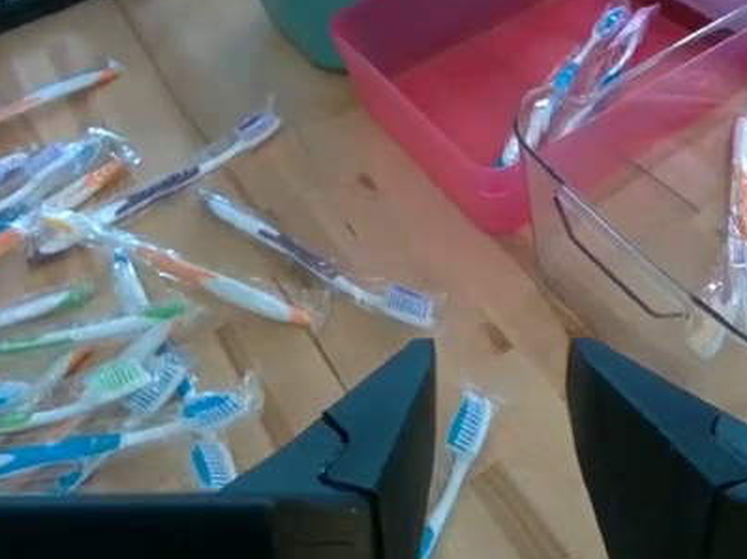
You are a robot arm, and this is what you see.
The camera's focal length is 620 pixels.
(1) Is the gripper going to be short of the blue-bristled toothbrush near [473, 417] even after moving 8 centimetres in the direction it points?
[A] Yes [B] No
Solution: A
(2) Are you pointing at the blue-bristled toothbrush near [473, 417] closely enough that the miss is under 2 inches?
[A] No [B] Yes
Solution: A
